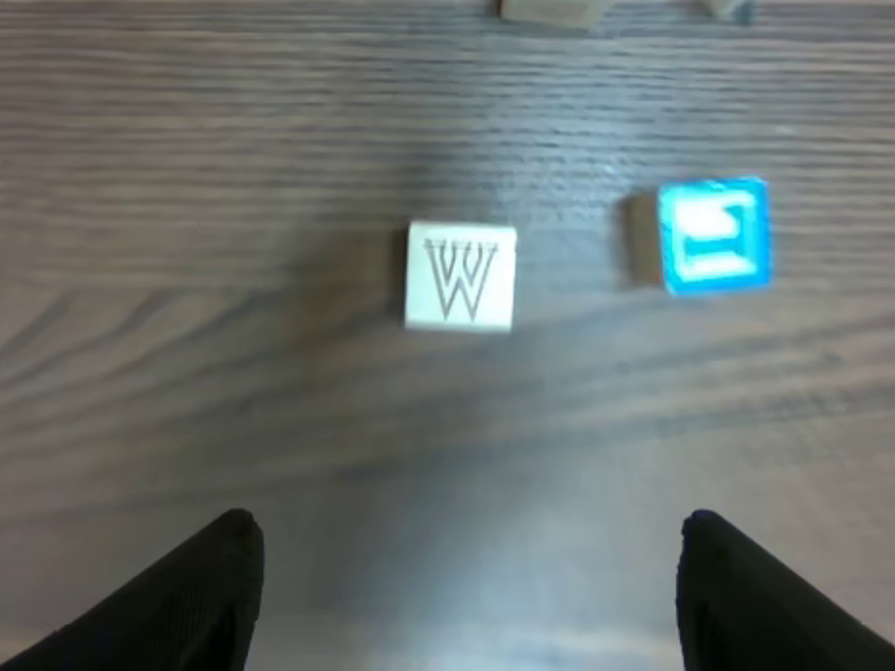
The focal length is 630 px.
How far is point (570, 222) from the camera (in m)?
0.20
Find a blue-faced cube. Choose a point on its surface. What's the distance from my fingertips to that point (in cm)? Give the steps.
Where the fingertips would meet: at (455, 546), depth ≈ 9.5 cm
Blue-faced cube: at (711, 212), depth ≈ 17.4 cm
Forward = object depth - fingertip depth = 17.4 - 9.5 = 7.9 cm
Right of the fingertips ≈ 7.0 cm
Down from the fingertips ≈ -6.5 cm
Straight-line distance = √(forward² + right² + down²) = √(7.9² + 7.0² + (-6.5)²) = 12.4 cm
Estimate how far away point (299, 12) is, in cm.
19.5
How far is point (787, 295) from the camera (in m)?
0.21
